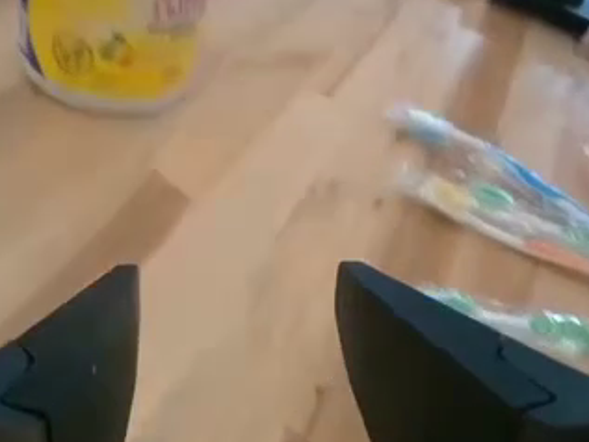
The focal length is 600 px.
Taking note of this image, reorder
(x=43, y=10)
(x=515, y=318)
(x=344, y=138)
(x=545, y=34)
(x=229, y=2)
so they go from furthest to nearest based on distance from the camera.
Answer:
1. (x=545, y=34)
2. (x=229, y=2)
3. (x=344, y=138)
4. (x=515, y=318)
5. (x=43, y=10)

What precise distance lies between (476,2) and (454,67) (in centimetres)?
15.5

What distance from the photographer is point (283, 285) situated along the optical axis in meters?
0.299

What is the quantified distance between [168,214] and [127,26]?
99 mm

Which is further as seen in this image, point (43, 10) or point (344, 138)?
point (344, 138)

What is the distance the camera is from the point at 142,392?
237mm

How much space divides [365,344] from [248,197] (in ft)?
0.779

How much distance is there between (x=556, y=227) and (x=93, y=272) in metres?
0.286

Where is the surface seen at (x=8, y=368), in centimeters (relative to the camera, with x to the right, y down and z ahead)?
(-3.1, 1.6, 6.3)

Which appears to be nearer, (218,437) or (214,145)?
(218,437)

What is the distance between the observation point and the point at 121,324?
83 millimetres

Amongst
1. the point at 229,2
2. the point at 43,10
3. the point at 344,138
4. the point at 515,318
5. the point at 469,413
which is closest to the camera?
the point at 469,413

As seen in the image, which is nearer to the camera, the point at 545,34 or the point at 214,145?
the point at 214,145

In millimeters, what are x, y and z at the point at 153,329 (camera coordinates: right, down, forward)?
(-61, 47, 257)

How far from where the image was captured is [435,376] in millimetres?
78

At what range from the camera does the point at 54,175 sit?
0.294 m

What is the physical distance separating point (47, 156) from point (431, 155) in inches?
9.75

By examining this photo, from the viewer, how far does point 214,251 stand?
297 mm

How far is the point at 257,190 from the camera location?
33.7 cm

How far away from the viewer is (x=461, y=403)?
0.241ft

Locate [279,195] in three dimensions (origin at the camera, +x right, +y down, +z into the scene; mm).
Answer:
(-10, -14, 340)

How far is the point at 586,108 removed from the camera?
53.5 centimetres
